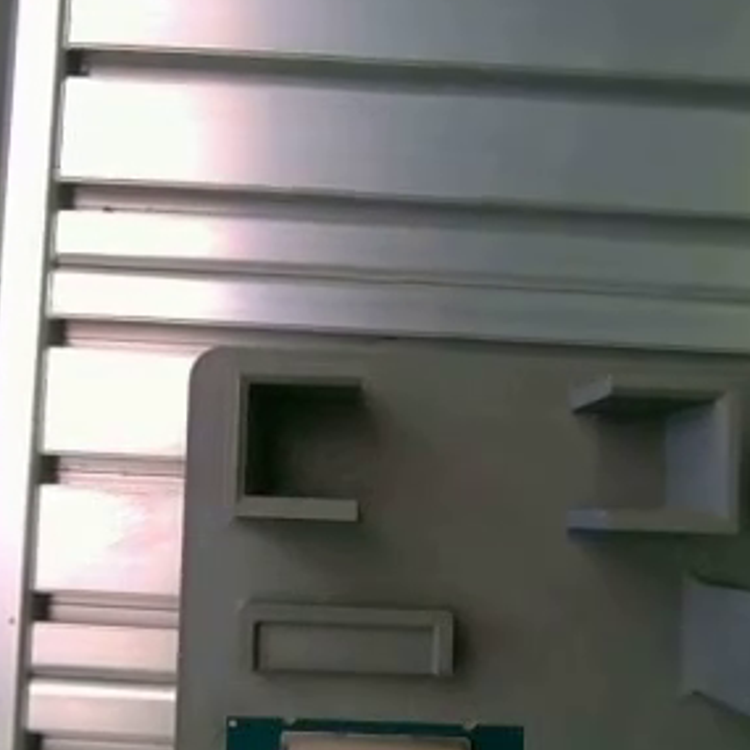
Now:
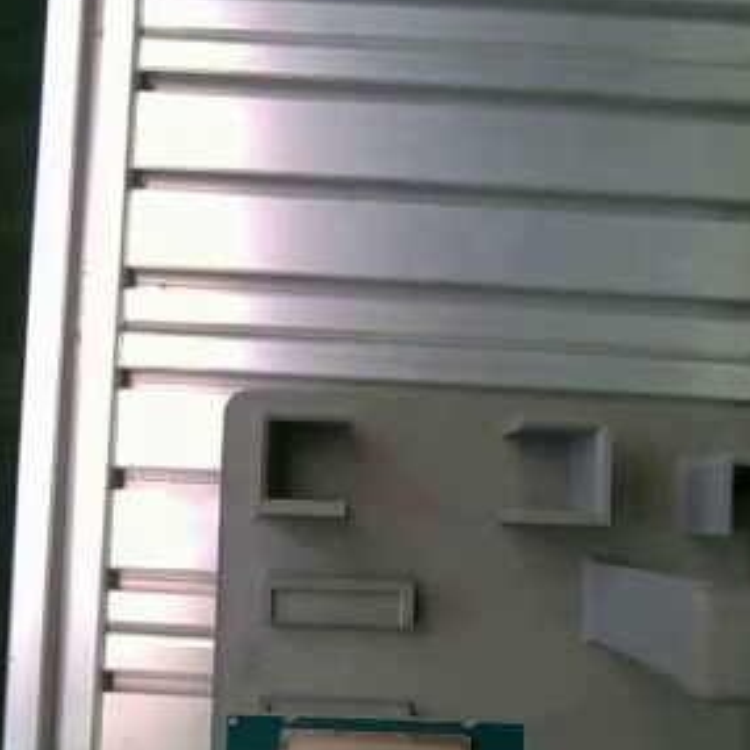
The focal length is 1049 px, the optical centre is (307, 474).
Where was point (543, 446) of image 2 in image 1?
[628, 423]
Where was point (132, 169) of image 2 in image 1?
[67, 50]
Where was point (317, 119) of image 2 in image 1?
out of view
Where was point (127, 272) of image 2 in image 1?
[60, 189]
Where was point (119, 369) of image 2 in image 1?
[49, 320]
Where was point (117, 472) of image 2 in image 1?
[46, 460]
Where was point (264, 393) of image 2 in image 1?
[244, 350]
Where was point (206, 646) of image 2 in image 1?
[165, 698]
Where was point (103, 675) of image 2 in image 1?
[26, 735]
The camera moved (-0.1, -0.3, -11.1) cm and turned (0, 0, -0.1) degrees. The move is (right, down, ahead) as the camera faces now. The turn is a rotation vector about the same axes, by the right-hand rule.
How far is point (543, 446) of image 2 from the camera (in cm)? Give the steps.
In image 1: (628, 423)
Lens distortion: small
Without the rotation = (628, 423) rotated by (0, 0, 0.1) degrees = (628, 424)
Disparity in x = 628 - 543 = 85 px
Pixels from centre = 628 - 307 = 321 px
Depth = (focal length * move right - pixels from centre * move ahead) / disparity = (1049 * (-0.1) - 321 * (-11.1)) / 85 = (-104.9 - (-3563.1)) / 85 = 3458.2 / 85 = 40.7 cm
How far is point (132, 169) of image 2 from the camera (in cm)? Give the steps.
In image 1: (67, 50)
Lens distortion: small
Without the rotation = (67, 50) rotated by (0, 0, 0.1) degrees = (68, 50)
Disparity in y = 50 - 169 = -119 px
Pixels from centre = 50 - 474 = -424 px
Depth = (focal length * move down - pixels from centre * move ahead) / disparity = (1049 * (-0.3) - (-424) * (-11.1)) / (-119) = (-314.7 - 4706.4) / (-119) = -5021.1 / (-119) = 42.2 cm
